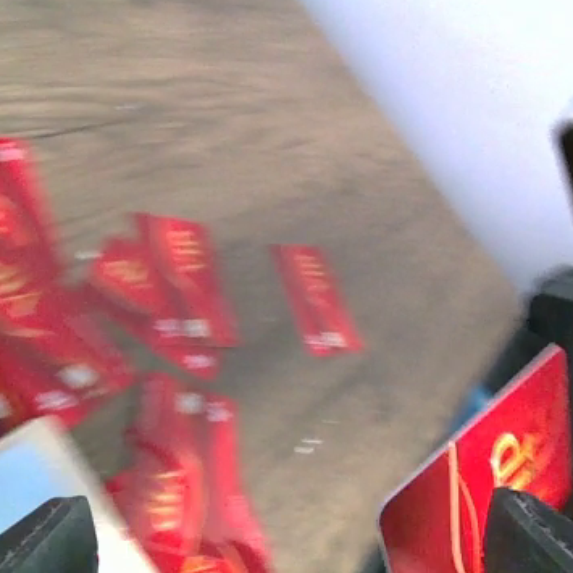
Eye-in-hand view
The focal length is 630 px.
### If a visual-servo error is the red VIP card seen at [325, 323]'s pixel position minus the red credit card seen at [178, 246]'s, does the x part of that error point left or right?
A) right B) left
A

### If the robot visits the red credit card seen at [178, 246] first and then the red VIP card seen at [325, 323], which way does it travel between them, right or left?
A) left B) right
B

